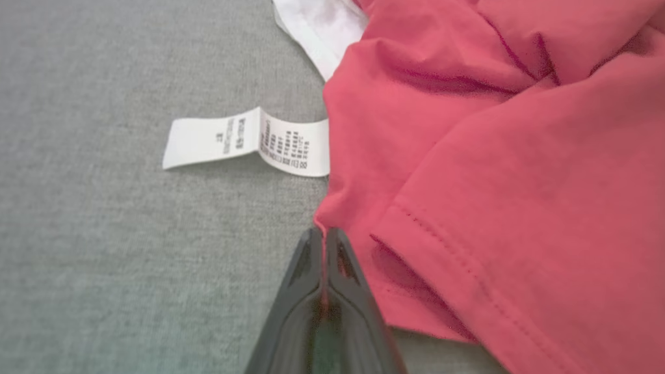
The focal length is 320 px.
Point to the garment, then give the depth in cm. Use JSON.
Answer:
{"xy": [524, 160], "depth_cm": 11.3}

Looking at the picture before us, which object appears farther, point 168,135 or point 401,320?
point 168,135

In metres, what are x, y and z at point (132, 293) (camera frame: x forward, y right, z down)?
(0.082, -0.055, 0.029)

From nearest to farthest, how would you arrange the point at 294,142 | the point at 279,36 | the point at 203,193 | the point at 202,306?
the point at 202,306 < the point at 203,193 < the point at 294,142 < the point at 279,36

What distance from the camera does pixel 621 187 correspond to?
0.371 ft

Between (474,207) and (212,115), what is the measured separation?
4.09 inches

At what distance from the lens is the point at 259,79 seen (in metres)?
0.15

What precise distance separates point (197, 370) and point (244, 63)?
0.440 feet

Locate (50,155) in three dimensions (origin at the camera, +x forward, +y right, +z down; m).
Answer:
(0.103, -0.095, -0.011)

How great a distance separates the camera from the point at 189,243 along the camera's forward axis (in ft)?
0.31

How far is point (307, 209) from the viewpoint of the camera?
4.34 inches

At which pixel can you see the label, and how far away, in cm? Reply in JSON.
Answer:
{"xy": [244, 140], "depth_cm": 11.9}

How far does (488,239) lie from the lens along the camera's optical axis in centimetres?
10.1

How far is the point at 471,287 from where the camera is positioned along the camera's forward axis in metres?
0.09

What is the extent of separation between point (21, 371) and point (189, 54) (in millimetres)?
138

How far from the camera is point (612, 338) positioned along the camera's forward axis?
0.09 metres

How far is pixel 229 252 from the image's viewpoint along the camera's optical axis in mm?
95

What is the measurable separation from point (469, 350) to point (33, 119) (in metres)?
0.17

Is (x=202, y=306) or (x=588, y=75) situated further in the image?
(x=588, y=75)
